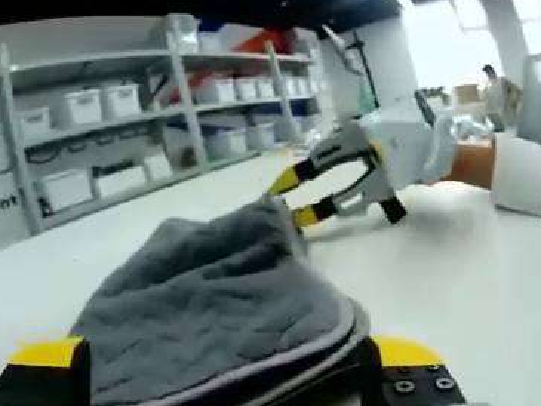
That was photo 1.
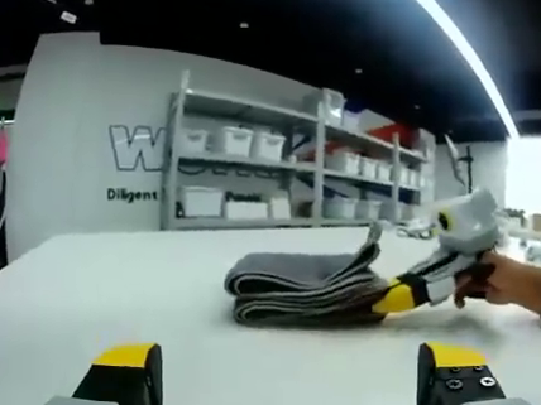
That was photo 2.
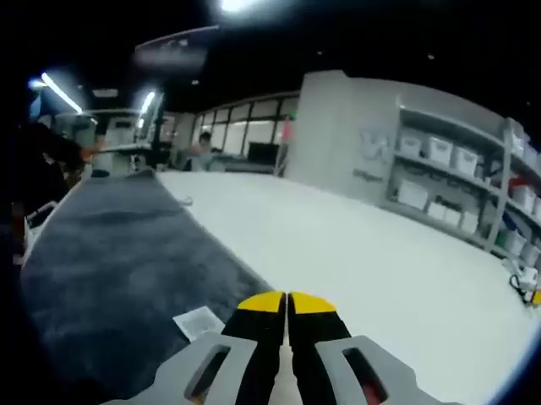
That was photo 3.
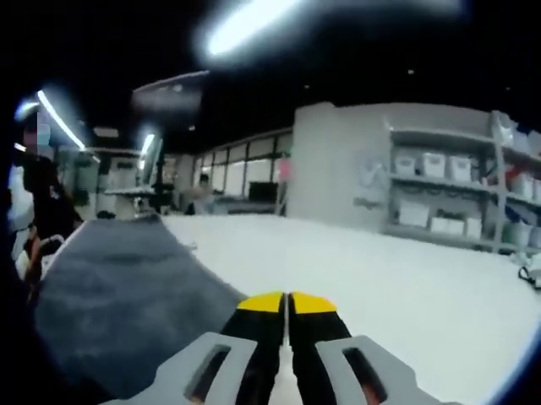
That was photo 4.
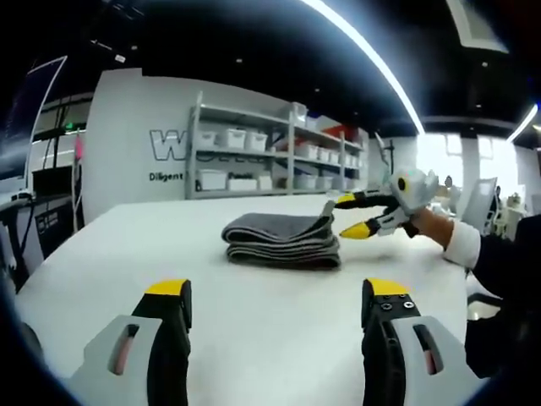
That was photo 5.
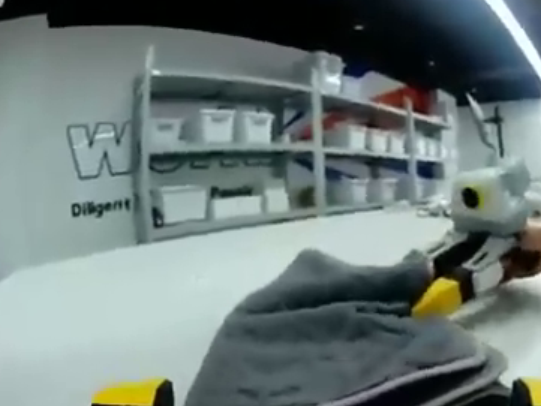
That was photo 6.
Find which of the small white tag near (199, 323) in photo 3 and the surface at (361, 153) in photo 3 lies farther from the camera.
Depth comparison of the small white tag near (199, 323) in photo 3 and the surface at (361, 153) in photo 3: the farther is the surface at (361, 153) in photo 3.

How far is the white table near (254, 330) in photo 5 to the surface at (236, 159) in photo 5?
A string stretched from the white table near (254, 330) in photo 5 to the surface at (236, 159) in photo 5 would measure 3.04m.

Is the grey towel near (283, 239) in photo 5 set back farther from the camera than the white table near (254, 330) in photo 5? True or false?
True.

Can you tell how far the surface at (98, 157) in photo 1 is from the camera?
By my estimate, the surface at (98, 157) in photo 1 is 2.62m from the camera.

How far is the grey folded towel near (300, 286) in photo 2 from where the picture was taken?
Seen from the camera, the grey folded towel near (300, 286) in photo 2 lies at a depth of 0.28m.

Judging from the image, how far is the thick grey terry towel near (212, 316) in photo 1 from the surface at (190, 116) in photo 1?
The distance separating the thick grey terry towel near (212, 316) in photo 1 and the surface at (190, 116) in photo 1 is roughly 2.72m.

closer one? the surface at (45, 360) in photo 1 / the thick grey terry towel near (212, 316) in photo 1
Comparing how far the surface at (45, 360) in photo 1 and the thick grey terry towel near (212, 316) in photo 1 are from the camera, the nearer is the surface at (45, 360) in photo 1.

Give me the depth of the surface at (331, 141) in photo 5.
The z-distance from the camera to the surface at (331, 141) in photo 5 is 3.84m.

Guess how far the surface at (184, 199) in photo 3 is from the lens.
Looking through the camera, the surface at (184, 199) in photo 3 is about 0.39m away.

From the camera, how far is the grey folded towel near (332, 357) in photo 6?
Relative to the camera, the grey folded towel near (332, 357) in photo 6 sits at a depth of 0.17m.

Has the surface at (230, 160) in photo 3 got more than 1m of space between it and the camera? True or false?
True.

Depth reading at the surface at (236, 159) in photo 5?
Measured from the camera, the surface at (236, 159) in photo 5 is 2.98m away.

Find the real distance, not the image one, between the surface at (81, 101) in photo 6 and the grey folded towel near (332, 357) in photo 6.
distance from the surface at (81, 101) in photo 6 to the grey folded towel near (332, 357) in photo 6 is roughly 2.94m

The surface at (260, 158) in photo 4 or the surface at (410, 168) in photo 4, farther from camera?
Of the surface at (260, 158) in photo 4 and the surface at (410, 168) in photo 4, the camera is farther from the surface at (260, 158) in photo 4.

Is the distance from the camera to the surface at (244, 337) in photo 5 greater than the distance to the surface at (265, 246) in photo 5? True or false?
False.

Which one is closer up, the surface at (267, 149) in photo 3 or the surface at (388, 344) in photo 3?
Comparing the surface at (267, 149) in photo 3 with the surface at (388, 344) in photo 3, the nearer to the camera is the surface at (388, 344) in photo 3.

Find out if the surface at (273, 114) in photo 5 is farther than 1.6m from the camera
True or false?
True.

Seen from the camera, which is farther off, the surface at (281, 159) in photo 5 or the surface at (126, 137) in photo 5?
Ranking the surface at (281, 159) in photo 5 and the surface at (126, 137) in photo 5 by depth, the farther comes out as the surface at (281, 159) in photo 5.

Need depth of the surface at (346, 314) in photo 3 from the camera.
From where the picture was taken, the surface at (346, 314) in photo 3 is about 0.15m away.

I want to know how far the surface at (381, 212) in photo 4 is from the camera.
The camera is separated from the surface at (381, 212) in photo 4 by 2.32m.

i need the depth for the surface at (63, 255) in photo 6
Relative to the camera, the surface at (63, 255) in photo 6 sits at a depth of 2.25m.

